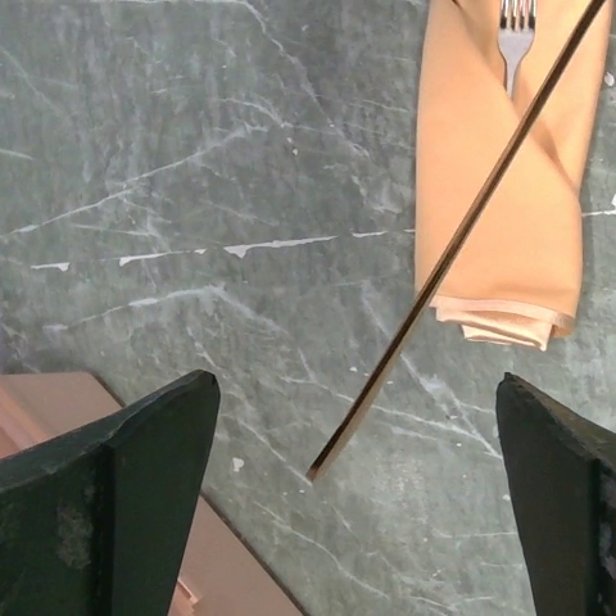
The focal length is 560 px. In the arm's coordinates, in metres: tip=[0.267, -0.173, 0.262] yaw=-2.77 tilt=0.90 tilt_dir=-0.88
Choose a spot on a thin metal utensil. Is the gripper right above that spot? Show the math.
Thin metal utensil: at (336, 443)
Going straight down, the gripper lands at: (496, 324)
Offset right in the image ≈ -0.127 m
Offset up in the image ≈ -0.100 m
Image right, in the arm's axes = (cos(yaw), sin(yaw)) = (cos(-2.77), sin(-2.77)) = (-0.932, -0.363)
Image up, in the arm's axes = (-sin(yaw), cos(yaw)) = (0.363, -0.932)
Move = offset right · image right + offset up · image up = -0.127 · (-0.932, -0.363) + (-0.100) · (0.363, -0.932) = (0.082, 0.139) m
New position = tip + move = (0.267, -0.173) + (0.082, 0.139) = (0.349, -0.034) m
Length of the move = √(0.082² + 0.139²) = 0.161 m
Lined up (within 0.02 m)? 0.161 ≥ 0.02, so no
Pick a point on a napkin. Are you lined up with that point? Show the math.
Napkin: at (510, 288)
Going straight down, the gripper lands at: (496, 324)
Offset right in the image ≈ 0.008 m
Offset up in the image ≈ 0.023 m
Image right, in the arm's axes = (cos(yaw), sin(yaw)) = (cos(-2.77), sin(-2.77)) = (-0.932, -0.363)
Image up, in the arm's axes = (-sin(yaw), cos(yaw)) = (0.363, -0.932)
Move = offset right · image right + offset up · image up = 0.008 · (-0.932, -0.363) + 0.023 · (0.363, -0.932) = (0.001, -0.024) m
New position = tip + move = (0.267, -0.173) + (0.001, -0.024) = (0.268, -0.197) m
Length of the move = √(0.001² + (-0.024)²) = 0.024 m
Lined up (within 0.02 m)? 0.024 ≥ 0.02, so no
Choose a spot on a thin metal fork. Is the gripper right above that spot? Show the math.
Thin metal fork: at (517, 37)
Going straight down, the gripper lands at: (496, 324)
Offset right in the image ≈ 0.009 m
Offset up in the image ≈ 0.180 m
Image right, in the arm's axes = (cos(yaw), sin(yaw)) = (cos(-2.77), sin(-2.77)) = (-0.932, -0.363)
Image up, in the arm's axes = (-sin(yaw), cos(yaw)) = (0.363, -0.932)
Move = offset right · image right + offset up · image up = 0.009 · (-0.932, -0.363) + 0.180 · (0.363, -0.932) = (0.057, -0.171) m
New position = tip + move = (0.267, -0.173) + (0.057, -0.171) = (0.324, -0.344) m
Length of the move = √(0.057² + (-0.171)²) = 0.180 m
Lined up (within 0.02 m)? 0.180 ≥ 0.02, so no
